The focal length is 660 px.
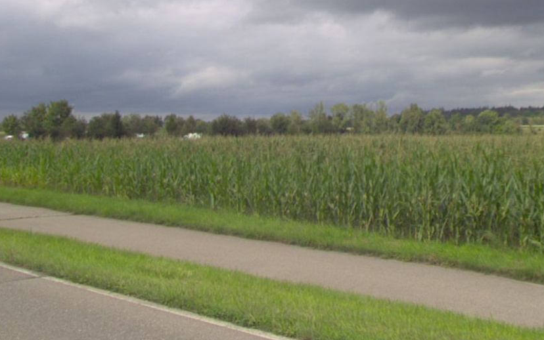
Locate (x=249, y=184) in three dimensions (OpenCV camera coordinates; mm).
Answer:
(-580, 340, 17184)

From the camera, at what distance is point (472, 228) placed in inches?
509

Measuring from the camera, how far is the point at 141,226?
14717 millimetres

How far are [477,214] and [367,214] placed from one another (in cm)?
223

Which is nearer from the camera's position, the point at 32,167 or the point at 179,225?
the point at 179,225

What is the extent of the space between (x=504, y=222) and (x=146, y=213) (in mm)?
7767

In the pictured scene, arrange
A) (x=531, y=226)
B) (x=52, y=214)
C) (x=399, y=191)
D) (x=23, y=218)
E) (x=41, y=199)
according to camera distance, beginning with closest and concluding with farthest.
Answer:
1. (x=531, y=226)
2. (x=399, y=191)
3. (x=23, y=218)
4. (x=52, y=214)
5. (x=41, y=199)

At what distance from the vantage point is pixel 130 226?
48.5 ft

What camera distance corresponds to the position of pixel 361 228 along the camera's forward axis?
13.4m

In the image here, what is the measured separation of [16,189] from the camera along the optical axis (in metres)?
22.2

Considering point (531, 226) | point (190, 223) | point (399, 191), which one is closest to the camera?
point (531, 226)

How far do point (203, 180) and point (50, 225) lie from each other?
5.20 metres

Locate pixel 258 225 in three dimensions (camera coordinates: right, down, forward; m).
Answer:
(-0.29, 1.10, 13.69)

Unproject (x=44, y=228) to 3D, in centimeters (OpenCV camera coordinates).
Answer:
(-493, 122, 1417)

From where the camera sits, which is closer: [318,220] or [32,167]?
[318,220]

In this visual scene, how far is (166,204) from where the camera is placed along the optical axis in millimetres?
17142

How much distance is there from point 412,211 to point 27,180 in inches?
550

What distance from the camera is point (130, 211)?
15.6 meters

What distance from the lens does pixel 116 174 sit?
63.1 ft

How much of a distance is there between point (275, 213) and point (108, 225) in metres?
3.78

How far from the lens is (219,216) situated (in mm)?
14753

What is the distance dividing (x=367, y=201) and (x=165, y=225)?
4.40 meters

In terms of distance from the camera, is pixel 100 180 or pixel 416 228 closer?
pixel 416 228
